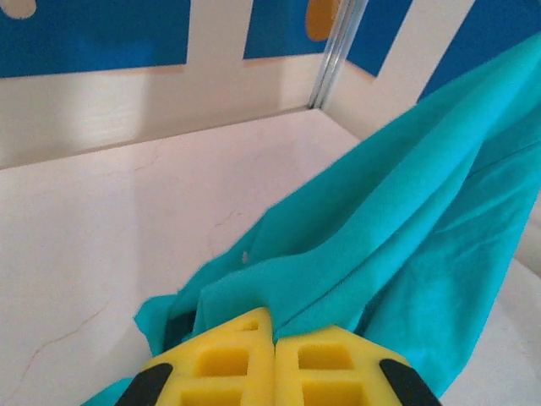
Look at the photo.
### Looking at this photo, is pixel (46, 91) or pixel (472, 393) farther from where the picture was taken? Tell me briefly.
Between pixel (46, 91) and pixel (472, 393), the greater distance from the camera belongs to pixel (46, 91).

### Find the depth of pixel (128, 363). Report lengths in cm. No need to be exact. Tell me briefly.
Pixel (128, 363) has a depth from the camera of 34cm.

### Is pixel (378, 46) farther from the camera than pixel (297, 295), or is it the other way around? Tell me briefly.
Between pixel (378, 46) and pixel (297, 295), the greater distance from the camera belongs to pixel (378, 46).

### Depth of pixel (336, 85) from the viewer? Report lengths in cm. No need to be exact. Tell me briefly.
The range from the camera to pixel (336, 85) is 85cm.

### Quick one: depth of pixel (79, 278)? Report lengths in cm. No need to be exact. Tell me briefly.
Pixel (79, 278) is at a depth of 39cm.

